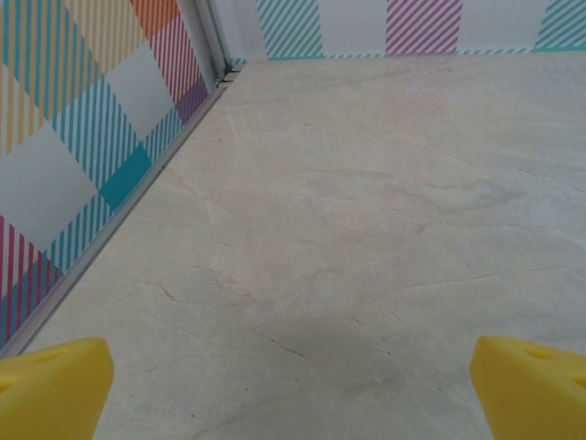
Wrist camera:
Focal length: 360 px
The picture puts the spot at <169, 32> at a depth of 18.6 inches.
Relative to the camera, the spot at <533, 313> sits at a depth of 8.3 inches.
In this image, the depth of the spot at <256, 372> is roughly 8.4 inches.
From the viewpoint of this photo, the spot at <246, 304> is 9.8 inches away.
The spot at <526, 423> has a depth from the camera of 2.9 inches.
